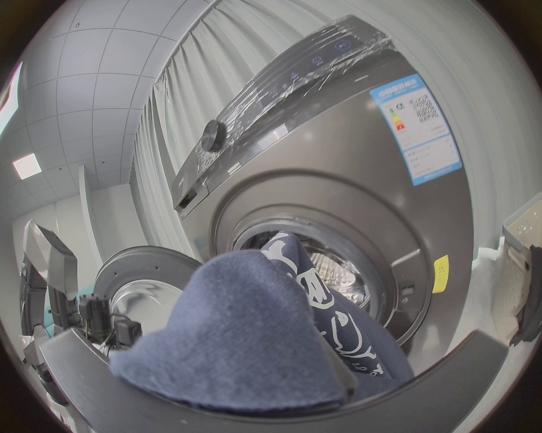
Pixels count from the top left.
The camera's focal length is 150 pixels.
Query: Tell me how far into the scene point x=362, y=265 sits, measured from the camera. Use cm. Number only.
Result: 16.8
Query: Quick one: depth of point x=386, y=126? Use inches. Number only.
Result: 4.4
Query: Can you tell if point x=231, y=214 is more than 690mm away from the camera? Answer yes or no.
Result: no
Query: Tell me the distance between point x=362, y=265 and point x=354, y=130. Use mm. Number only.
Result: 164
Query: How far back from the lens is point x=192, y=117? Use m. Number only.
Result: 1.009
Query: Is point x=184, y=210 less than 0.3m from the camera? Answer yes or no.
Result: no
